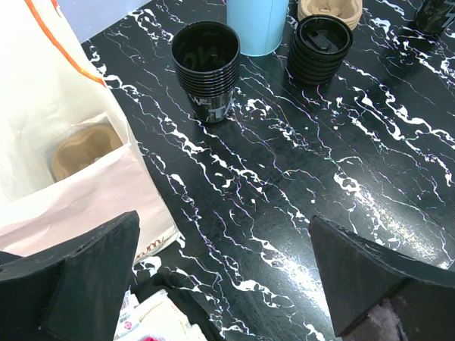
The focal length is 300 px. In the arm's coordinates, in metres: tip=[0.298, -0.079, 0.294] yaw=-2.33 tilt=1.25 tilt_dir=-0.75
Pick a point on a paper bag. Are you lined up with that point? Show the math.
Paper bag: pixel (47, 98)
Going straight down, the gripper lands at: (231, 274)
Error right in the image ~ -0.232 m
Error up in the image ~ 0.199 m
Image right, in the arm's axes = (cos(yaw), sin(yaw)) = (cos(-2.33), sin(-2.33)) = (-0.688, -0.725)
Image up, in the arm's axes = (-sin(yaw), cos(yaw)) = (0.725, -0.688)
Move = error right * image right + error up * image up = -0.232 * (-0.688, -0.725) + 0.199 * (0.725, -0.688) = (0.304, 0.031) m
New position = tip + move = (0.298, -0.079) + (0.304, 0.031) = (0.602, -0.048) m
Length of the move = sqrt(0.304**2 + 0.031**2) = 0.306 m
Lined up (within 0.02 m)? 0.306 >= 0.02, so no
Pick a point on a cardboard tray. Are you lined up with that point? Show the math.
Cardboard tray: pixel (85, 148)
Going straight down, the gripper lands at: (231, 274)
Error right in the image ~ -0.224 m
Error up in the image ~ 0.180 m
Image right, in the arm's axes = (cos(yaw), sin(yaw)) = (cos(-2.33), sin(-2.33)) = (-0.688, -0.725)
Image up, in the arm's axes = (-sin(yaw), cos(yaw)) = (0.725, -0.688)
Move = error right * image right + error up * image up = -0.224 * (-0.688, -0.725) + 0.180 * (0.725, -0.688) = (0.285, 0.039) m
New position = tip + move = (0.298, -0.079) + (0.285, 0.039) = (0.583, -0.040) m
Length of the move = sqrt(0.285**2 + 0.039**2) = 0.288 m
Lined up (within 0.02 m)? 0.288 >= 0.02, so no
